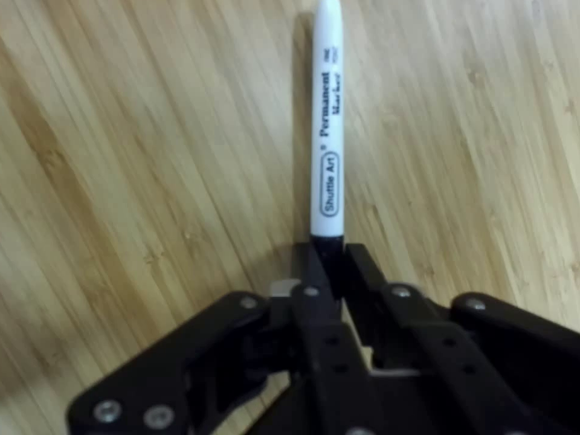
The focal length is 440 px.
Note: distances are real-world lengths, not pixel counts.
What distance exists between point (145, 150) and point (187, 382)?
0.085 metres

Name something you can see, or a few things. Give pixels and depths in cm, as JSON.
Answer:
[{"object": "slim white marker", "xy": [327, 139], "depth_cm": 16.3}]

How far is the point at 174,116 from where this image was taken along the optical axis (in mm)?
150

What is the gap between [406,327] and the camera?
0.109m

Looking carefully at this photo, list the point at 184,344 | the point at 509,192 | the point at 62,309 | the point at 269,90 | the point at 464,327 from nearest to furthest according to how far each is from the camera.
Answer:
the point at 184,344 < the point at 464,327 < the point at 62,309 < the point at 269,90 < the point at 509,192

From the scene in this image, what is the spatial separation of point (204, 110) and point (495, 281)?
0.158 metres

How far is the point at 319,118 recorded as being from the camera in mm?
163

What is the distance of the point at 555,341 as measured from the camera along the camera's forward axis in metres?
0.110

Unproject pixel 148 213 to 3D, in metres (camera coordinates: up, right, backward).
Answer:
(0.001, -0.049, -0.150)

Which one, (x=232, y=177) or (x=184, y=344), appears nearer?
(x=184, y=344)

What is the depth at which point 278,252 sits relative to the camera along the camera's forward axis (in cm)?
17.2

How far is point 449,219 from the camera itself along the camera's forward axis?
0.204 meters

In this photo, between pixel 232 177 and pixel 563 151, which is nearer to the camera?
pixel 232 177

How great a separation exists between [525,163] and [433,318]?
136mm

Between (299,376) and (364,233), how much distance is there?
0.092m

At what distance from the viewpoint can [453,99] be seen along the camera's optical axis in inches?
7.78

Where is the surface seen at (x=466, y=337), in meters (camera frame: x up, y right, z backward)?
(-0.027, 0.039, -0.103)

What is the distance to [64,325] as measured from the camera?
0.143 meters
